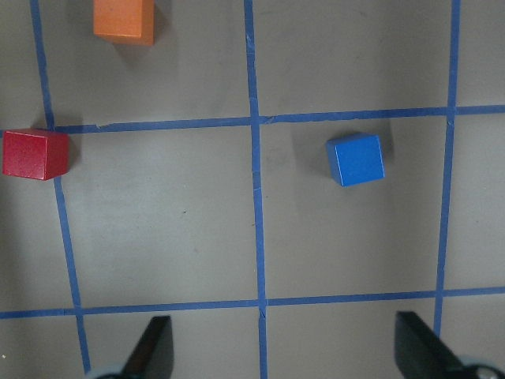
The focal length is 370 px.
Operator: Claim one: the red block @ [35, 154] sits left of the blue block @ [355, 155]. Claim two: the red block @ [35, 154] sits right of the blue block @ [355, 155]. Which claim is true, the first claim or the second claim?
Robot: the first claim
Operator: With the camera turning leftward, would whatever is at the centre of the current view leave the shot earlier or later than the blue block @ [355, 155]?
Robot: later
